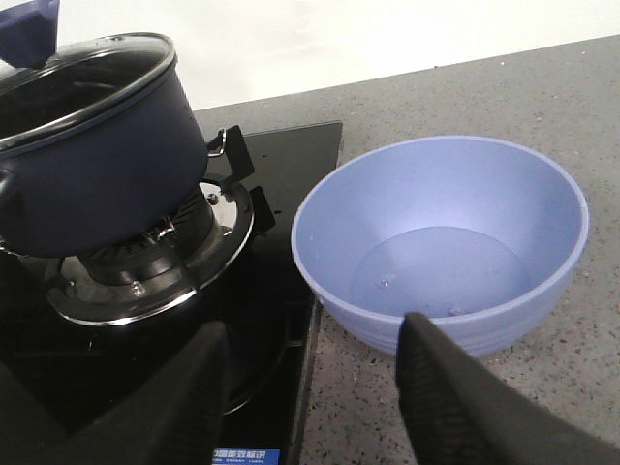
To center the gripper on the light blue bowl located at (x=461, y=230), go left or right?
Right.
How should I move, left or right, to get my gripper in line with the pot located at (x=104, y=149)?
Left.
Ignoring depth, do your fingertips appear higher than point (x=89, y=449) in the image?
Yes.
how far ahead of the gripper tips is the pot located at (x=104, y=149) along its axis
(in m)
0.166 meters.
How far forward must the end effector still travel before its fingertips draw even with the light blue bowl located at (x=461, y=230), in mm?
199 millimeters.
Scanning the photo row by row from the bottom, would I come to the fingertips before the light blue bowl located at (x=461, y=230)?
Yes.
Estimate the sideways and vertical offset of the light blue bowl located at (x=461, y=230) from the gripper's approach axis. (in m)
Right 0.102 meters; down 0.047 meters.
